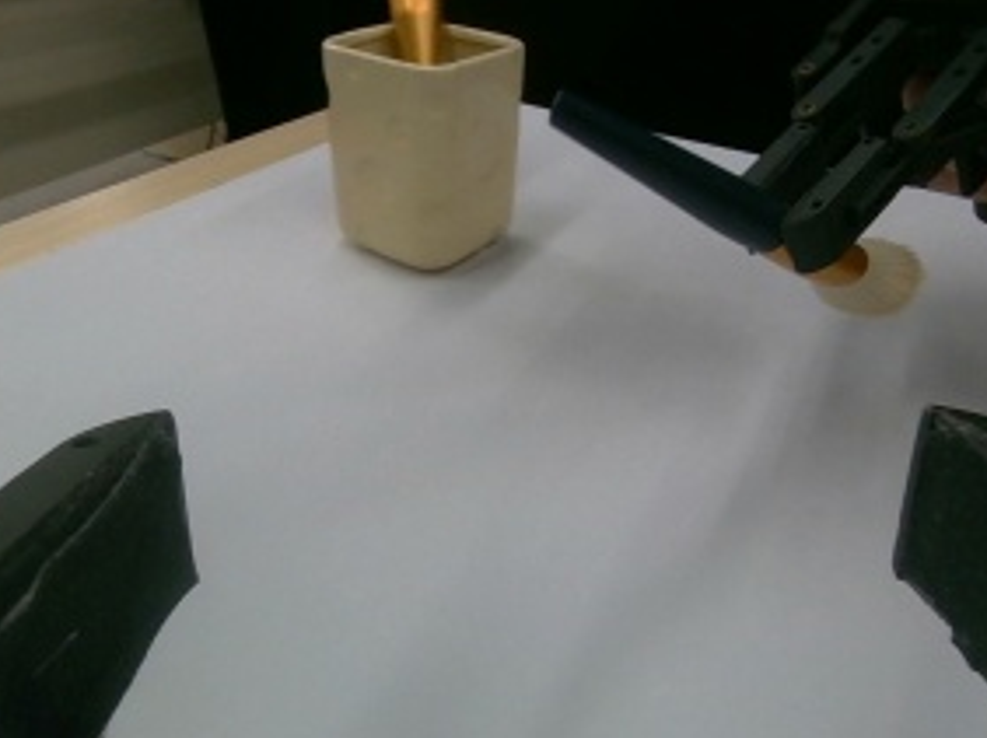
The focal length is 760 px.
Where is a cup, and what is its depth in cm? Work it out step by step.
Location: (421, 117)
Endpoints: (423, 68), (423, 267)
Size in the image = 267 - 68 = 199 px
Actual size ≈ 9.9 cm
Distance = focal length * actual size / size in the image = 760 * 9.9 / 199 = 37.8 cm
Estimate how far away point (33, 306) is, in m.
0.374
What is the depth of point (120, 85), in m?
1.562
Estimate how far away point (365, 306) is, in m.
0.383
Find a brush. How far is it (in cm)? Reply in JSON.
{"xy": [866, 285], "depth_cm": 25.9}
